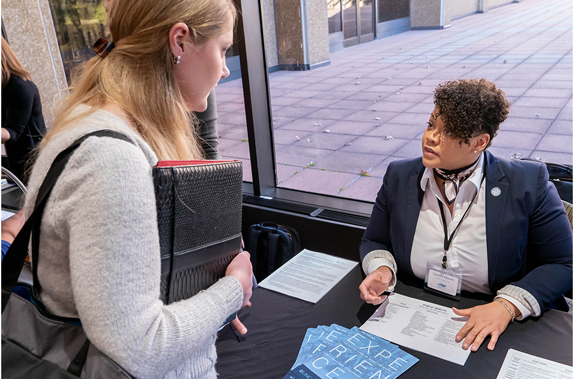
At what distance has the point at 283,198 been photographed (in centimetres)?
314

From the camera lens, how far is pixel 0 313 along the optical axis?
2.68ft

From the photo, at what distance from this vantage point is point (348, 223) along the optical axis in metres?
2.61

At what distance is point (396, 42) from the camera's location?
9.04ft

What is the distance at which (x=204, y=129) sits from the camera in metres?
2.23

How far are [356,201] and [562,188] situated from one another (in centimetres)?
128

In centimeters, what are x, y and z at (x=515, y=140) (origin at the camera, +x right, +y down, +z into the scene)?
(124, -27, 246)

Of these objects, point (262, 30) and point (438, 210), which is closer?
point (438, 210)

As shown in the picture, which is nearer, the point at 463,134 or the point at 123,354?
the point at 123,354

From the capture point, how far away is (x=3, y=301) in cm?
81

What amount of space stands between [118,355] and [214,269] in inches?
10.7

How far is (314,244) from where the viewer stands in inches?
110

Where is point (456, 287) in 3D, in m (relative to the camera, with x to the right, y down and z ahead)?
(0.57, 0.33, 1.53)

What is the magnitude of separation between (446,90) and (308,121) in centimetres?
169

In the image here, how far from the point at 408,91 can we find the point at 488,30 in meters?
0.55

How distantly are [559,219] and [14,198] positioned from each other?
13.0ft

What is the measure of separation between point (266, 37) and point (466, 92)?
1.77 metres

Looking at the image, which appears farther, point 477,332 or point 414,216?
point 414,216

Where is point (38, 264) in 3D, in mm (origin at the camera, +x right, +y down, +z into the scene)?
(-439, 132, 801)

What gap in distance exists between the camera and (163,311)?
2.57ft

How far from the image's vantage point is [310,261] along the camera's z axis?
199cm

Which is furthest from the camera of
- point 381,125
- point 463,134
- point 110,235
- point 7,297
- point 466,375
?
point 381,125

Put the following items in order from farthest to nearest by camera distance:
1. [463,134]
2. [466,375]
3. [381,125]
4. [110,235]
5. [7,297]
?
1. [381,125]
2. [463,134]
3. [466,375]
4. [7,297]
5. [110,235]
